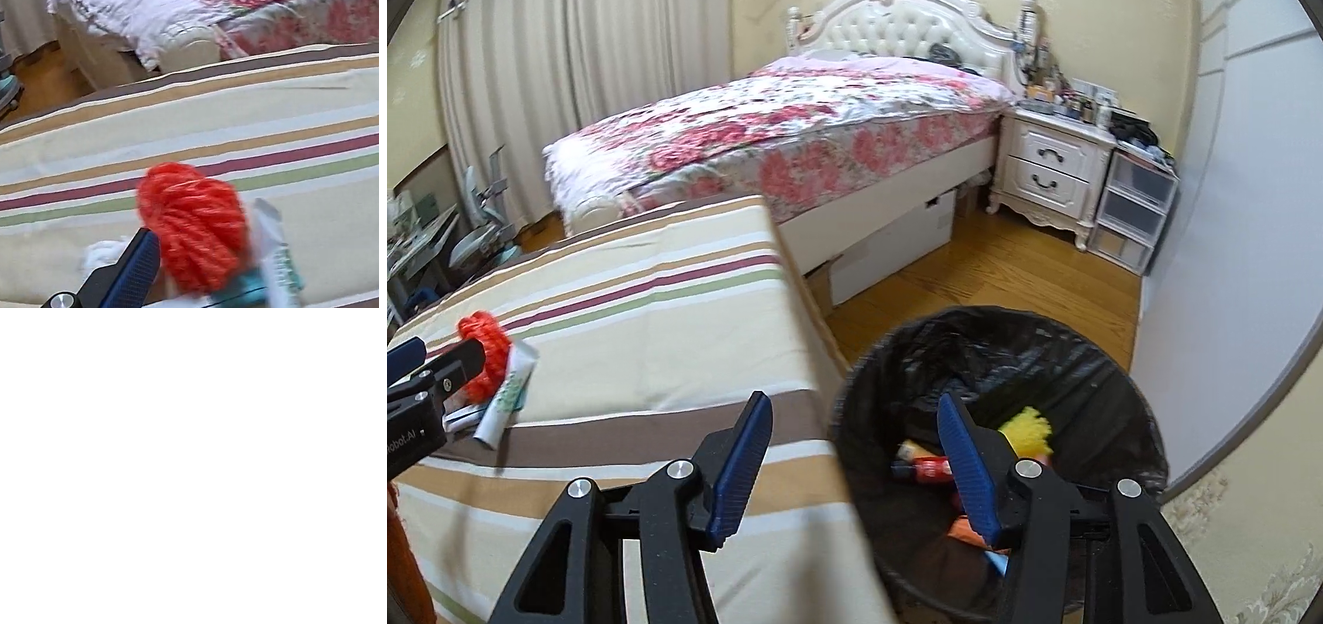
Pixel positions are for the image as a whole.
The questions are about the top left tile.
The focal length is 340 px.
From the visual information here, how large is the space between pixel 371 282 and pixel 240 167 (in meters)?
0.125

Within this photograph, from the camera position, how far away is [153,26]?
525 mm

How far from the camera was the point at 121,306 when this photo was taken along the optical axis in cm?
8.6

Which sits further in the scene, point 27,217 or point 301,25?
point 301,25

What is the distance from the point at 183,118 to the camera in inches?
12.14

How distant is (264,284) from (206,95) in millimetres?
206

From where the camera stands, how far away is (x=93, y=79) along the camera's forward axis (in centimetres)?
160.6

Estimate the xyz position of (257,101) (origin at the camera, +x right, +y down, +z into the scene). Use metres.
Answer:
(0.061, -0.048, 0.298)

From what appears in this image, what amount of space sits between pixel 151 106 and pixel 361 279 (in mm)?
250

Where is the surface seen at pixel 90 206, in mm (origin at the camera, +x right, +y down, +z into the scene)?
(-79, 41, 257)

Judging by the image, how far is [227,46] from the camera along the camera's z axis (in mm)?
509

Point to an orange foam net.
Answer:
[193,228]

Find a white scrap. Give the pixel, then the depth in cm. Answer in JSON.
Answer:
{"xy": [100, 253], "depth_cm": 17.7}

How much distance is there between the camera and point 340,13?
63.8 cm

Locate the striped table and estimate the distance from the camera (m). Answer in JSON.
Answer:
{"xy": [322, 116], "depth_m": 0.263}

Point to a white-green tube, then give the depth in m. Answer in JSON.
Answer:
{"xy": [283, 291], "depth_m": 0.151}

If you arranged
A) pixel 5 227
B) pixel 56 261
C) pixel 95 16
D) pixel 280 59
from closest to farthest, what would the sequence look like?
pixel 56 261, pixel 5 227, pixel 280 59, pixel 95 16

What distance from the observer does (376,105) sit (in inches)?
10.01

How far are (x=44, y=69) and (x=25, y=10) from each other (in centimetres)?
53.3

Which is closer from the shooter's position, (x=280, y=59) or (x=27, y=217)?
(x=27, y=217)

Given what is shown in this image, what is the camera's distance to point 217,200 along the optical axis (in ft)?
0.579
